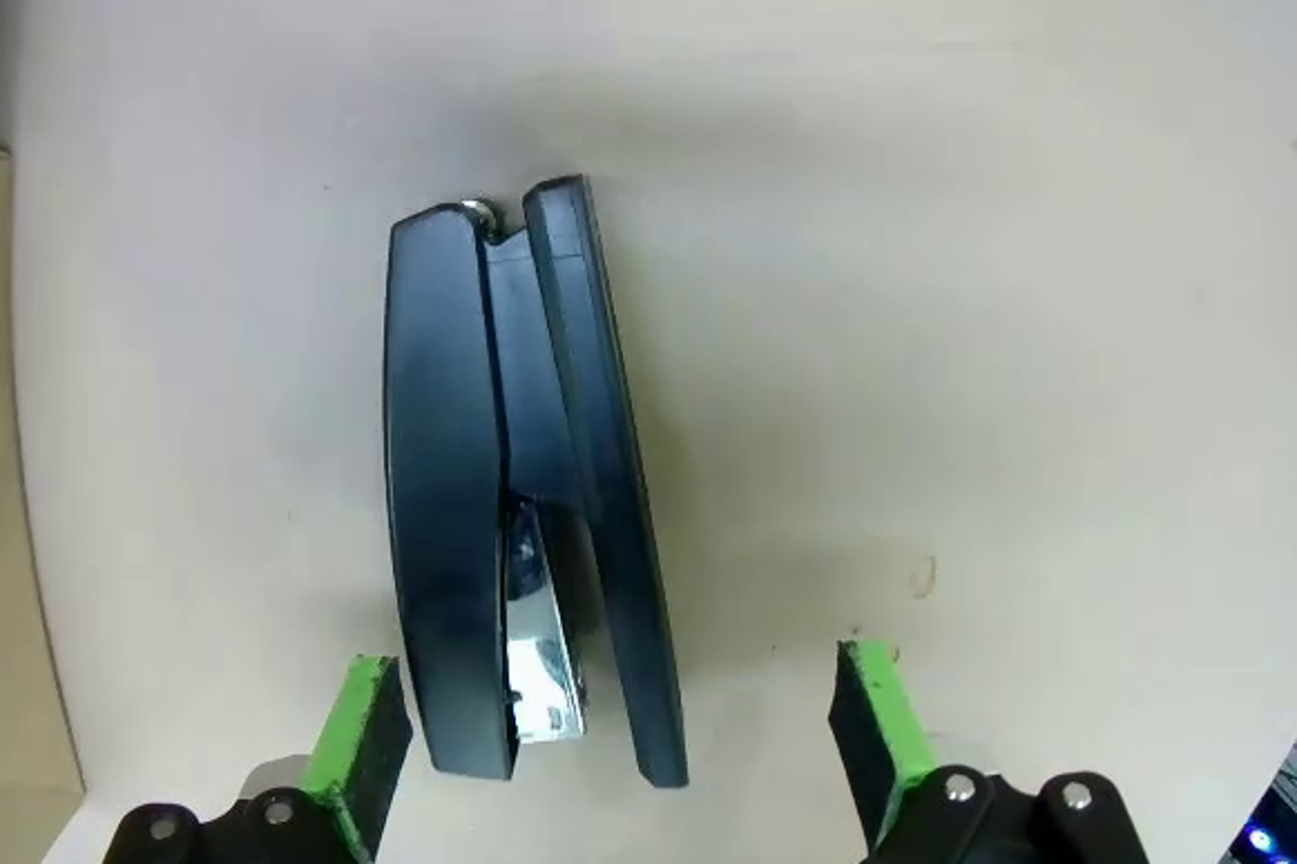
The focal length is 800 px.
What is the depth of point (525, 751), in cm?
18.8
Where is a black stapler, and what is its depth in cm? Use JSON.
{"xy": [510, 443], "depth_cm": 13.6}
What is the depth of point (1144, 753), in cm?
20.2
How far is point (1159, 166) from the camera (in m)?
0.147
